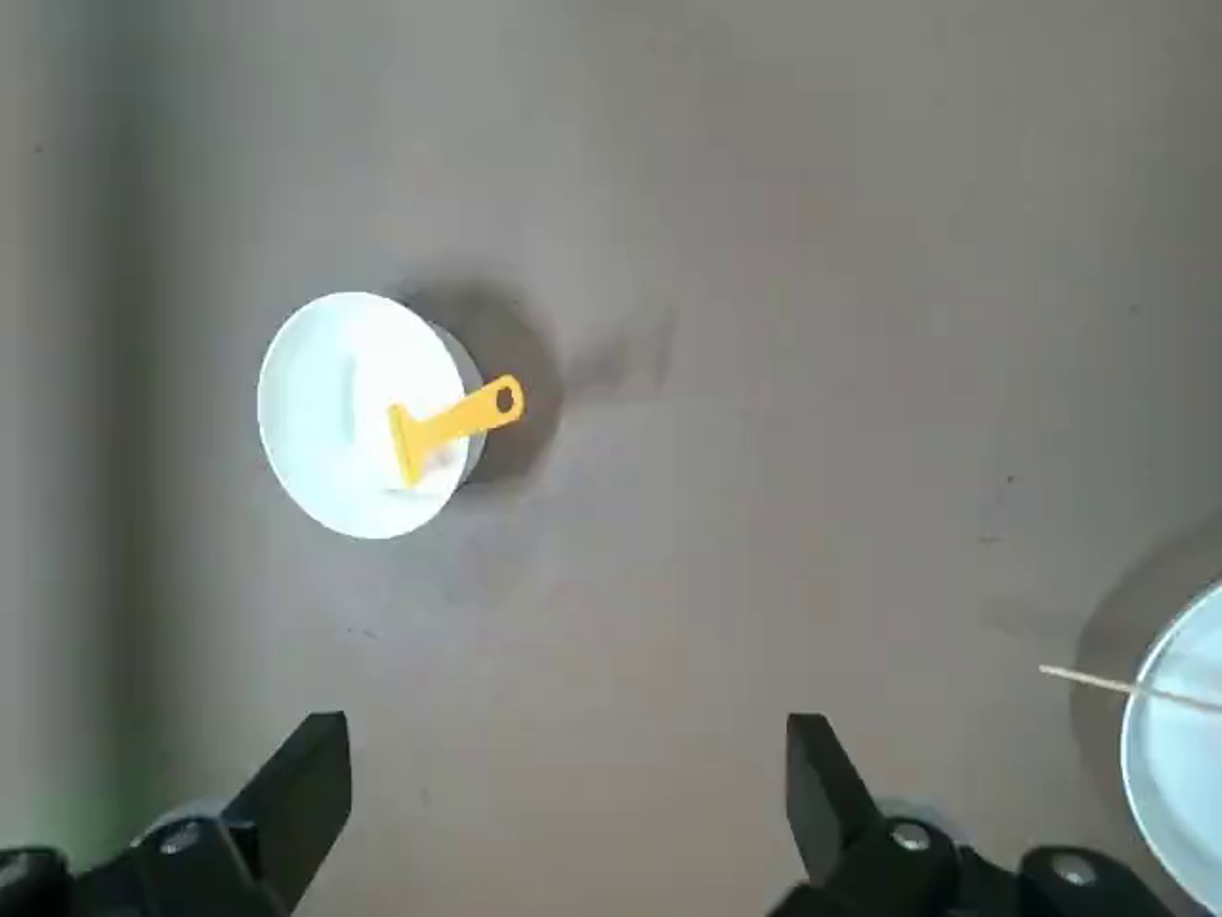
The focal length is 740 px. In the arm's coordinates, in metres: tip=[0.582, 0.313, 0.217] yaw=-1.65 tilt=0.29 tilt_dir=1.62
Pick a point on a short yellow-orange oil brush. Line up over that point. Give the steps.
Short yellow-orange oil brush: at (449, 425)
Where the gripper would land: (724, 509)
Error right in the picture ≈ -0.120 m
Error up in the picture ≈ 0.044 m
Picture right, in the arm's axes = (cos(yaw), sin(yaw)) = (cos(-1.65), sin(-1.65)) = (-0.079, -0.997)
Picture up, in the arm's axes = (-sin(yaw), cos(yaw)) = (0.997, -0.079)
Move = error right × picture right + error up × picture up = -0.120 × (-0.079, -0.997) + 0.044 × (0.997, -0.079) = (0.053, 0.116) m
Goal = tip + move = (0.582, 0.313) + (0.053, 0.116) = (0.635, 0.429) m
Length of the move = √(0.053² + 0.116²) = 0.128 m
Lined up to begin with (within 0.02 m)? 0.128 ≥ 0.02, so no
